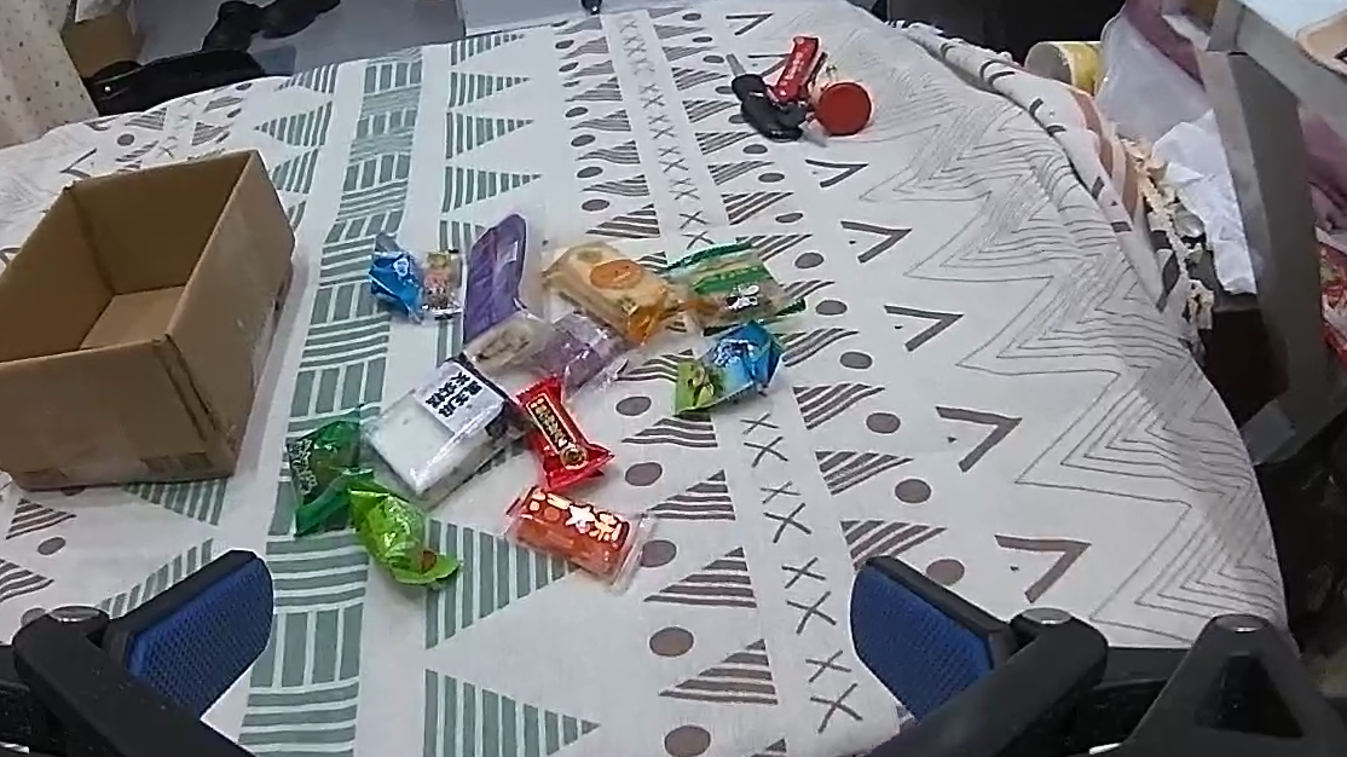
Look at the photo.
Would `dist(the red tag @ (x=802, y=64)) > dist(the orange pack @ (x=574, y=531))` evaluate to true, with dist measured from the camera?

Yes

If the photo were cut along a vertical line running between the purple pack @ (x=496, y=270) and the red tag @ (x=802, y=64), which piece would hold the purple pack @ (x=496, y=270), the right or left one?

Left

For the shortest reach from an image edge to the white pack @ (x=439, y=427), should the arm enter from the left or right edge?

Left

Which way in the image would the orange pack @ (x=574, y=531) need to slide to cover the red tag @ (x=802, y=64), left or right?

Right

If this photo were rotated 180 degrees, which would then sit nearer the top edge, the green candy @ (x=402, y=531) or the red tag @ (x=802, y=64)?

The green candy

